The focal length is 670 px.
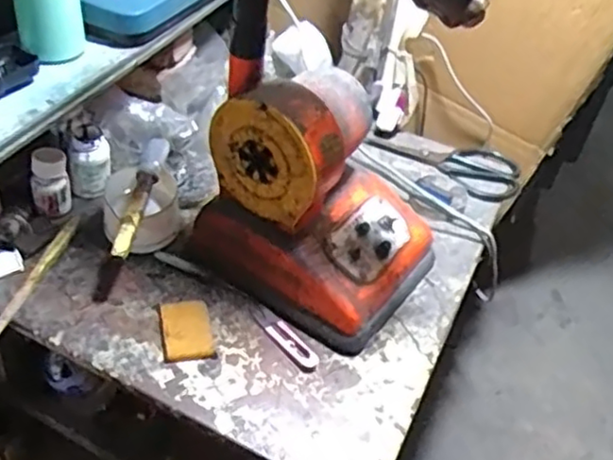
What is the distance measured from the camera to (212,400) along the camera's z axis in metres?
0.653

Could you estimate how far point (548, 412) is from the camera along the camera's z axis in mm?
1145

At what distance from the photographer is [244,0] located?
1.930 feet

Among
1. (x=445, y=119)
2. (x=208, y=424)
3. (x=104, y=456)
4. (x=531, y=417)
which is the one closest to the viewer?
(x=208, y=424)

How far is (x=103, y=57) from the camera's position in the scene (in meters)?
0.698

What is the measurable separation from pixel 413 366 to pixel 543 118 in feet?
1.489

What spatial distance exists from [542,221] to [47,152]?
42.93 inches

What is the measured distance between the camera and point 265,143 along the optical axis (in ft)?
2.092

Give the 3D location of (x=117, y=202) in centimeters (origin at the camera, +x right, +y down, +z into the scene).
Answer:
(-22.7, -3.3, 79.4)

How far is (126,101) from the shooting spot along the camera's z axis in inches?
31.60

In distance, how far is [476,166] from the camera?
97.0 cm

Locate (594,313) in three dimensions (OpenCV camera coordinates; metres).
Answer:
(0.553, 0.160, 1.328)

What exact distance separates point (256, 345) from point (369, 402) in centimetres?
13.0

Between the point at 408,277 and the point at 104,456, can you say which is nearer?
the point at 408,277

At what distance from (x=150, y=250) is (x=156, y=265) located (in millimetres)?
19

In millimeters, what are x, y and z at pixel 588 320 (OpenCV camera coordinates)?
(536, 172, 1312)

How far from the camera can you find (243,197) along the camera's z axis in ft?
2.321

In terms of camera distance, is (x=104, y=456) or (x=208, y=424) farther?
(x=104, y=456)

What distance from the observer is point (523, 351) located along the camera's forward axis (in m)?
1.222

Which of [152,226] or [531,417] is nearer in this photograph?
[152,226]

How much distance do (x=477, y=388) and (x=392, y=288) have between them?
50.3 centimetres

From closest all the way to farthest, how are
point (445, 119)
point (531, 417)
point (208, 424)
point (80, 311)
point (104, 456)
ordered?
point (208, 424) → point (80, 311) → point (104, 456) → point (445, 119) → point (531, 417)

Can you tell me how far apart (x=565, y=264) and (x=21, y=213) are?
1092mm
